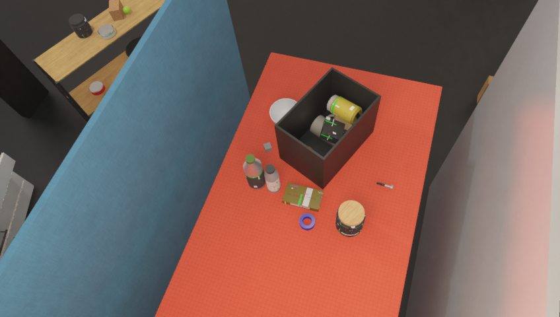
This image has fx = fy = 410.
distance from camera to the bottle at (272, 179): 1.3 m
the jar at (350, 218) depth: 1.3 m
camera depth of point (358, 210): 1.3 m
point (522, 80) vs point (257, 255) nearer: point (522, 80)
